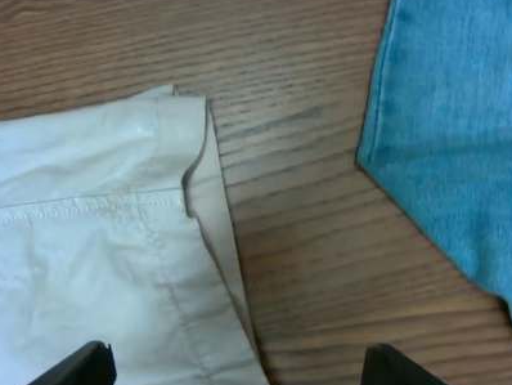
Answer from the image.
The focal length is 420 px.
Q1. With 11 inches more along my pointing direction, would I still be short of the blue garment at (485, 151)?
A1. no

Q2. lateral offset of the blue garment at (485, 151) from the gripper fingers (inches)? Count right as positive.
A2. 5.1

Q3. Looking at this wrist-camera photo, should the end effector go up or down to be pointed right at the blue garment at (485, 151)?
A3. up

